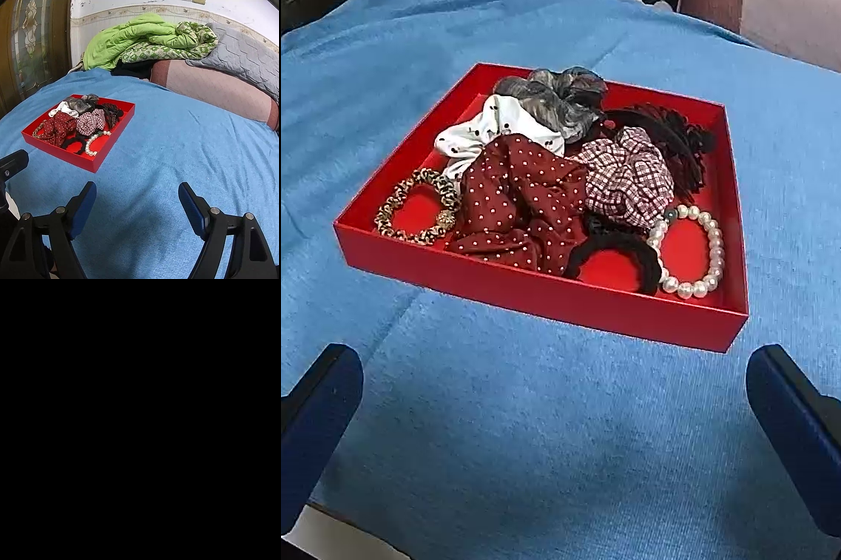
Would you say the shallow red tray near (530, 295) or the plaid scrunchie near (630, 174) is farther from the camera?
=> the plaid scrunchie
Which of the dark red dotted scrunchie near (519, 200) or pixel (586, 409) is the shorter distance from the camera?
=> pixel (586, 409)
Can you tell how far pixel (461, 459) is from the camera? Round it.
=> roughly 8 inches
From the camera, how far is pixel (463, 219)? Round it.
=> roughly 10 inches
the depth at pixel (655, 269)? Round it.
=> roughly 10 inches
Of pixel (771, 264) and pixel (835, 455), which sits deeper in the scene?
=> pixel (771, 264)
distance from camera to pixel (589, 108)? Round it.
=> roughly 13 inches
